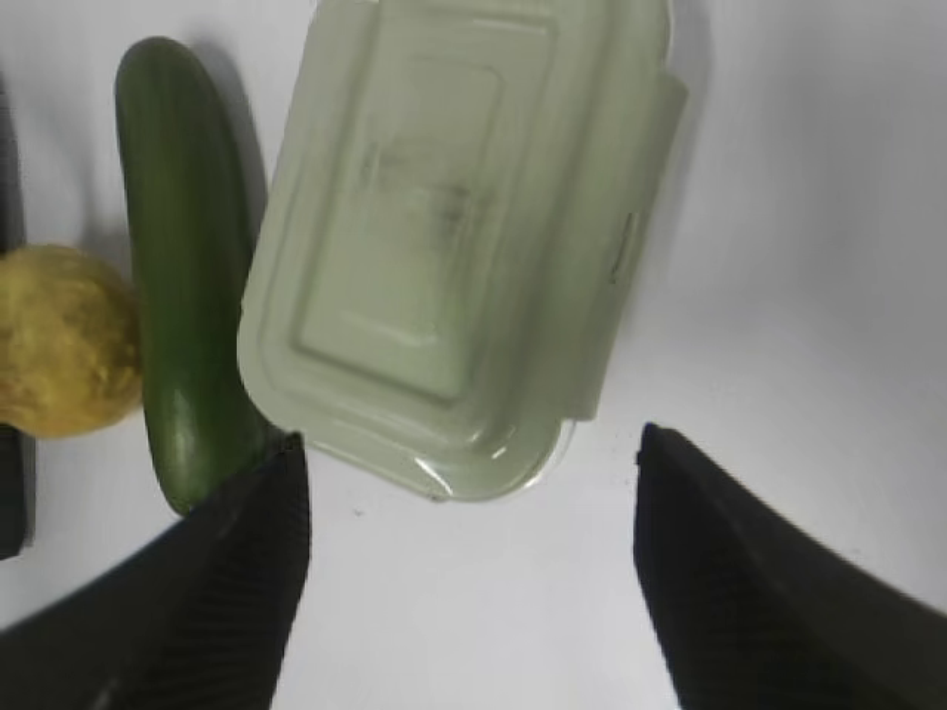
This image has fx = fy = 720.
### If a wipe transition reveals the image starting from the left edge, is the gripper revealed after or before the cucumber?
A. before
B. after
B.

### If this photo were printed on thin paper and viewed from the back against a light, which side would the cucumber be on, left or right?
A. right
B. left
A.

